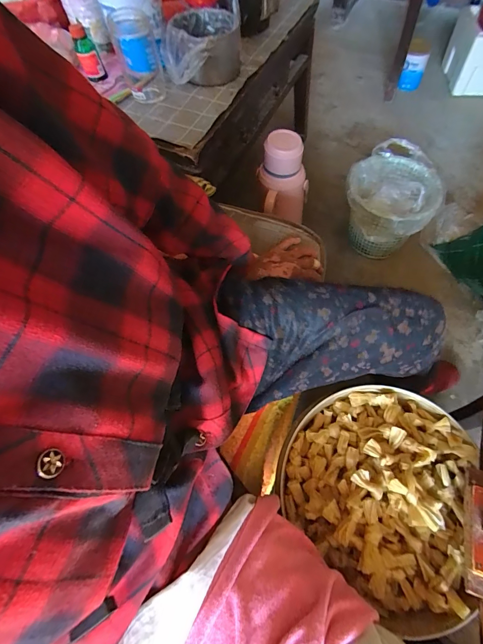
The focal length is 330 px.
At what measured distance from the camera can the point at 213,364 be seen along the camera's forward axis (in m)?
0.37

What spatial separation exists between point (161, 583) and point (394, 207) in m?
0.94

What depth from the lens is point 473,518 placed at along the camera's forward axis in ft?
1.16

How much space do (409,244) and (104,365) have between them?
1.04 meters

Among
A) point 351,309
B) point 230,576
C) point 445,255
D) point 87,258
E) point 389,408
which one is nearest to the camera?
point 87,258

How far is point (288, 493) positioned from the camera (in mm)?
513

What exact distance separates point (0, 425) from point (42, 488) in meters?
0.04

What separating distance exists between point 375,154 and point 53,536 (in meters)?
1.07

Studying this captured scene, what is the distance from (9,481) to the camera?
19.0 cm

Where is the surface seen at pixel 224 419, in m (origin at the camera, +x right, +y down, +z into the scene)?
(-0.014, 0.102, 0.377)

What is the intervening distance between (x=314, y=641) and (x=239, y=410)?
0.726ft

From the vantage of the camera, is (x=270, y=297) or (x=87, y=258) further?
(x=270, y=297)

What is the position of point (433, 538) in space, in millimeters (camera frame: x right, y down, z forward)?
(271, 295, 462)

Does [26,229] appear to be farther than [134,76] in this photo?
No

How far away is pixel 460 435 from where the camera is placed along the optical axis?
0.48 metres

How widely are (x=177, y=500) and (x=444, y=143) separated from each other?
1.61 metres

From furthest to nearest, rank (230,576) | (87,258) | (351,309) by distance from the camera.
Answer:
(351,309), (230,576), (87,258)

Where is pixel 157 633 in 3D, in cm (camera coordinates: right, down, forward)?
(-7.1, 27.7, 33.7)

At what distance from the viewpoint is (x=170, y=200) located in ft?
1.27

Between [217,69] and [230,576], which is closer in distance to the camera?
[230,576]

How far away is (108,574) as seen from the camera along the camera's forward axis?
270 millimetres

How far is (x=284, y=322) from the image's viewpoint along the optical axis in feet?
1.41

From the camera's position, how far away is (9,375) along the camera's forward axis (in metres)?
0.20
